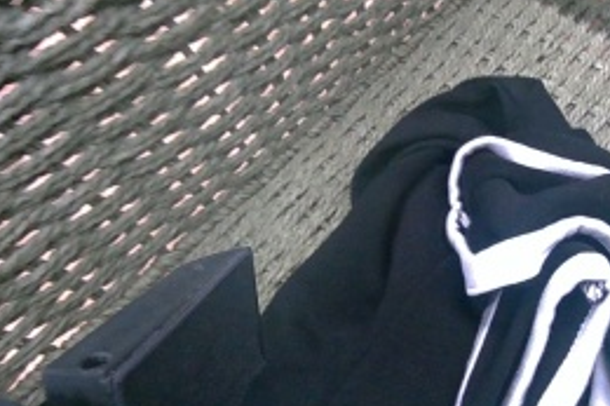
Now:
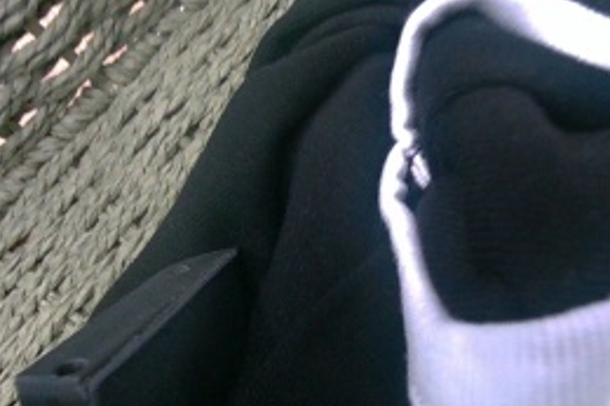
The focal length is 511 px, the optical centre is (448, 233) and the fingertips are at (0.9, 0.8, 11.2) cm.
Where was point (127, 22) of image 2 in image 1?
[280, 143]
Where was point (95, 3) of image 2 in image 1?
[270, 133]
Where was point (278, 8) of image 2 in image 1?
[366, 138]
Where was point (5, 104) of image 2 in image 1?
[215, 185]
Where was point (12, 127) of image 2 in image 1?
[210, 199]
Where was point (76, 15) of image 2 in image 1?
[261, 139]
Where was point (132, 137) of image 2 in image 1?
[276, 208]
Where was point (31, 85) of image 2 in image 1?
[228, 176]
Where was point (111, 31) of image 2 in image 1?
[272, 147]
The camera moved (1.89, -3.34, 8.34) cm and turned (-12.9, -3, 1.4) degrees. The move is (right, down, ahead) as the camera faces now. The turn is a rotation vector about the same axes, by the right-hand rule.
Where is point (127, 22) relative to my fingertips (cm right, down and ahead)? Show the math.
Same point in image 1: (280, 143)
Lens distortion: small
Without the rotation = (280, 143) rotated by (12.9, 3, -1.4) degrees = (295, 24)
Disparity in x = 295 - 127 = 168 px
Pixels from centre = 295 - 448 = -153 px
Depth = (focal length * move right - pixels from centre * move ahead) / disparity = (511 * 1.89 - (-153) * 8.34) / 168 = (965.79 - (-1276.02)) / 168 = 2241.81 / 168 = 13.3 cm
Right of the camera = (x - centre x) * depth / focal length = (127 - 448) * 13.3 / 511 = -8.4 cm
Down from the camera = (y - centre y) * depth / focal length = (22 - 233) * 13.3 / 511 = -5.5 cm
From the fingertips = (right, down, depth) - fingertips = (-8.4, -5.5, 13.3) - (0.9, 0.8, 11.2) = (-9.3, -6.3, 2.1) cm
Would closing now pinch that exact spot? no
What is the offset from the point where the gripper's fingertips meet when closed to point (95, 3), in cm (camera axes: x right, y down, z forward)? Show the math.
Same point in image 1: (270, 133)
Lens distortion: small
Without the rotation = (270, 133) rotated by (12.9, 3, -1.4) degrees = (284, 13)
Disparity in x = 284 - 95 = 189 px
Pixels from centre = 284 - 448 = -164 px
Depth = (focal length * move right - pixels from centre * move ahead) / disparity = (511 * 1.89 - (-164) * 8.34) / 189 = (965.79 - (-1367.76)) / 189 = 2333.55 / 189 = 12.3 cm
Right of the camera ~ -8.6 cm
Down from the camera ~ -5.7 cm
From the fingertips = (right, down, depth) - fingertips = (-8.6, -5.7, 12.3) - (0.9, 0.8, 11.2) = (-9.5, -6.5, 1.1) cm
Would closing now pinch that exact spot? no
